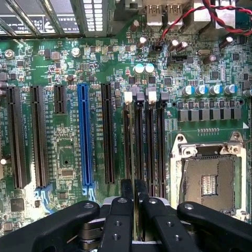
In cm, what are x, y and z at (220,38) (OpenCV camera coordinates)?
(8.6, -8.0, 19.2)

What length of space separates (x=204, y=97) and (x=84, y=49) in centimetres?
12.1

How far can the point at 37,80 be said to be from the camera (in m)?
0.183

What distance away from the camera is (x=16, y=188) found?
6.88 inches

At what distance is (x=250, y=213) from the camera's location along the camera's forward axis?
0.693 feet

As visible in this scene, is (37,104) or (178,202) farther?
(178,202)

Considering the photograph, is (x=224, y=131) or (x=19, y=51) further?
(x=224, y=131)

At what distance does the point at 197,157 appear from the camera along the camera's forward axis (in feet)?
0.655

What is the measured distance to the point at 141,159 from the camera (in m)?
0.194

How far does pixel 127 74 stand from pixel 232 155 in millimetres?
128

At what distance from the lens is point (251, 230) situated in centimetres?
8.3

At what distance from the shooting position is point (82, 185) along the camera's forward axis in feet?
0.615

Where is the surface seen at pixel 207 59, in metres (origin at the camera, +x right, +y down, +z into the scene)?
(0.074, -0.060, 0.191)

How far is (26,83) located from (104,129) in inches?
3.23

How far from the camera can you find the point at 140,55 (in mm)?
192

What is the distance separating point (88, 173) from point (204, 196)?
0.113 m
